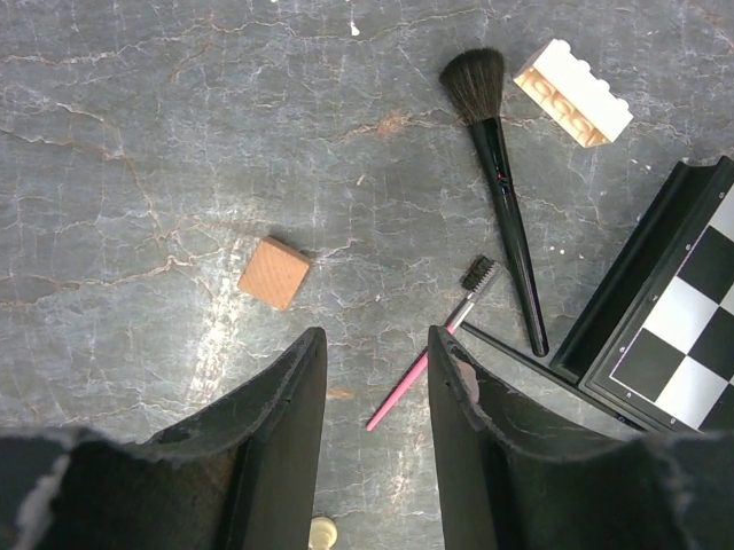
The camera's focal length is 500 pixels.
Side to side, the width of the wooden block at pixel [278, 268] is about 2.9 cm.
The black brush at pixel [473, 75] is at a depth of 27.8 cm.
